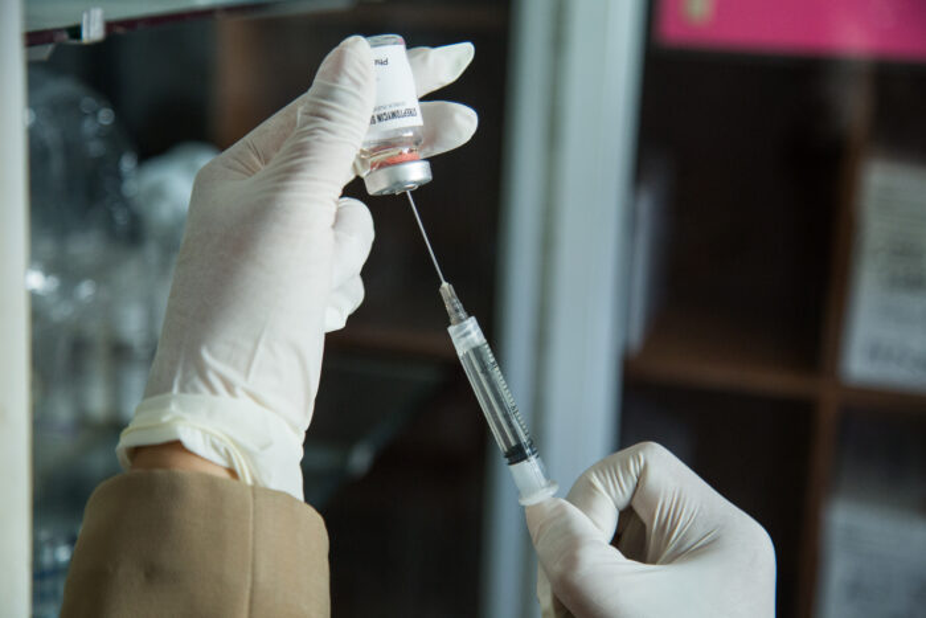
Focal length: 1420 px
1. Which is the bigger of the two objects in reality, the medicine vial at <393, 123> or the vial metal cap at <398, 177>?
Looks like the medicine vial.
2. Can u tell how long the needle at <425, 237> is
It comes to about 30 millimetres.
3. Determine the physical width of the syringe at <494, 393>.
Probably around 10 millimetres.
